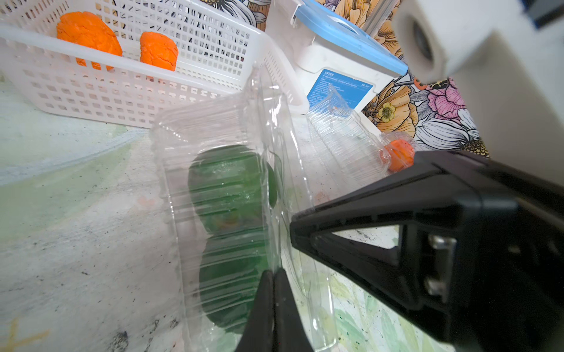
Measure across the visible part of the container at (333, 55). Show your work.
True span ≈ 31.8 cm
Opposite edges: (268, 16), (373, 97)
Apparent span = sqrt((373 - 268)^2 + (97 - 16)^2) = 133 px
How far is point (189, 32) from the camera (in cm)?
37.9
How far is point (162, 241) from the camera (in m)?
0.195
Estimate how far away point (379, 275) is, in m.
0.101
